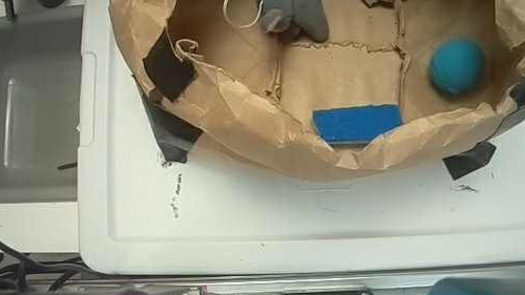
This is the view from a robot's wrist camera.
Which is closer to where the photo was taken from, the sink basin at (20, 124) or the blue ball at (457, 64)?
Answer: the blue ball
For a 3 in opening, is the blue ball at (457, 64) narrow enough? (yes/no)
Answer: yes
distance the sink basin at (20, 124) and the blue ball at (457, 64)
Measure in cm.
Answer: 42.3 cm
